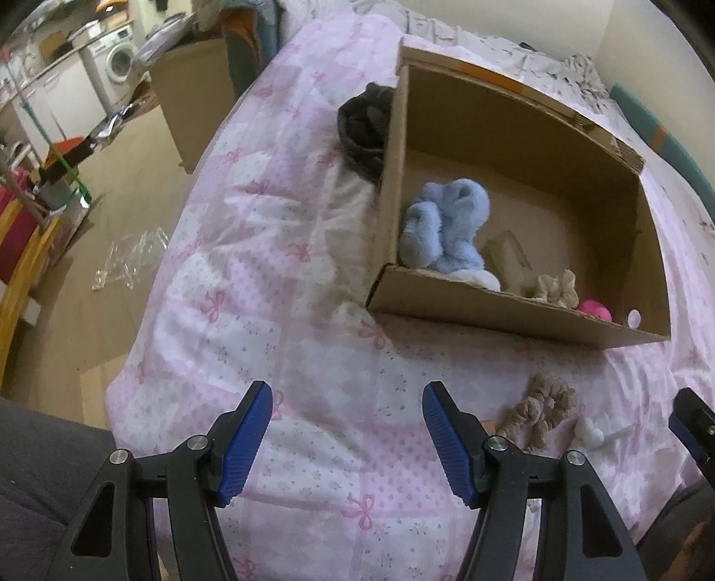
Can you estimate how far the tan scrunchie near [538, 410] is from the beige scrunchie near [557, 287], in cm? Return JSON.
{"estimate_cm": 11.6}
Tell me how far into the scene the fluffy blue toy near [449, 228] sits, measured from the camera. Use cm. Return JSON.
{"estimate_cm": 19.9}
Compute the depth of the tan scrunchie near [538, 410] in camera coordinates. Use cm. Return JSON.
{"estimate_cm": 16.6}
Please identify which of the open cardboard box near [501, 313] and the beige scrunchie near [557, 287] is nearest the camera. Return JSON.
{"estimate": "open cardboard box"}
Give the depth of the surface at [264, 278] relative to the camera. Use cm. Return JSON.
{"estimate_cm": 21.4}
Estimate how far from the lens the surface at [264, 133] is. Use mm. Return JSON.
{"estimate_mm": 297}
